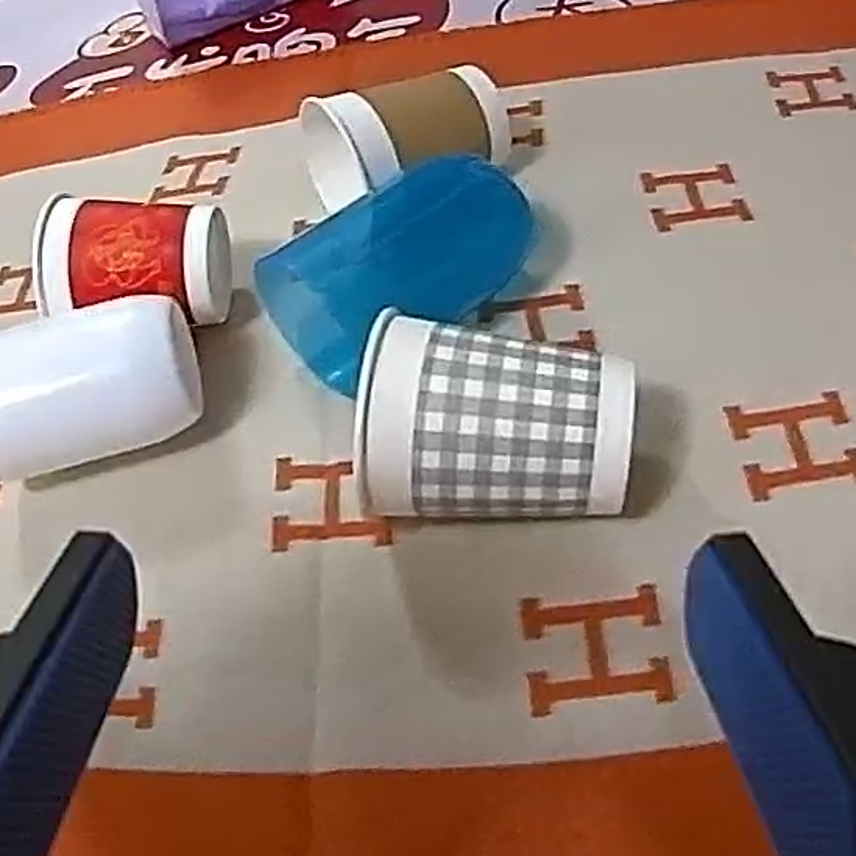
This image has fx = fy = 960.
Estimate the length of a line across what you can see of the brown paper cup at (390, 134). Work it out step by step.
True span ≈ 10.1 cm
Edges: (307, 160), (500, 100)
Apparent span = sqrt((500 - 307)^2 + (160 - 100)^2) = 202 px
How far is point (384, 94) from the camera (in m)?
0.432
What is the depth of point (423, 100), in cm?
43.4
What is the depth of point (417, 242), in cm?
36.7
